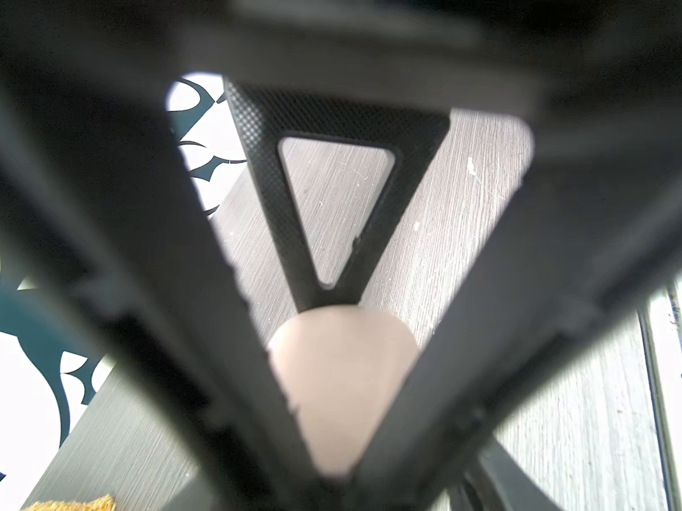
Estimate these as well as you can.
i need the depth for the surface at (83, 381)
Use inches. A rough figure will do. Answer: 21 inches
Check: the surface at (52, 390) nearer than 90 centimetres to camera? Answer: yes
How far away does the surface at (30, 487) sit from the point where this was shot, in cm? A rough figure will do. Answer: 50 centimetres
